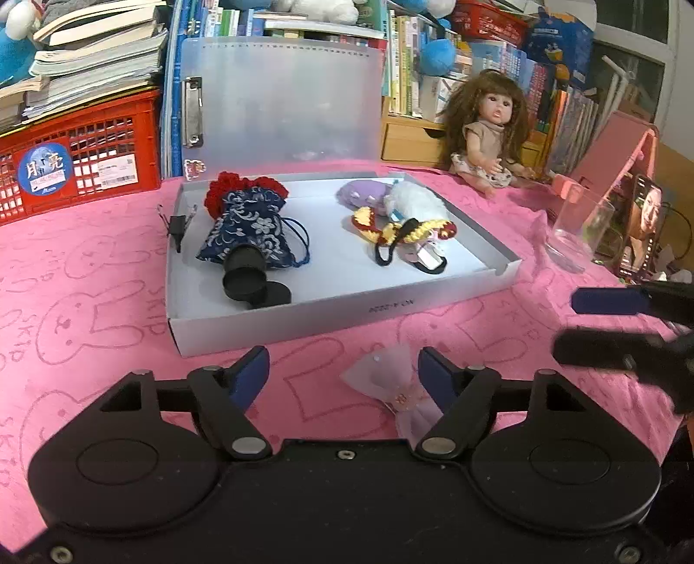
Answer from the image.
Input: Which has more distance from the camera: the small sheer bow at [393, 390] or the blue pouch at [250, 232]?
Output: The blue pouch.
Input: Which has more distance from the camera: the spot at [580, 281] or the pink counter at [87, 277]?
Output: The spot at [580, 281].
Input: Which has more distance from the camera: the spot at [438, 267] or the grey tray at [330, 319]?
Output: The spot at [438, 267].
Input: Which has more distance from the camera: the spot at [164, 90] or the spot at [97, 286]?
Output: The spot at [164, 90].
Input: Which has more distance from the camera: the spot at [522, 41] or the spot at [381, 324]?
Output: The spot at [522, 41].
Input: How far is the spot at [391, 280] from where the picture was taken?
Output: ~0.28 m.
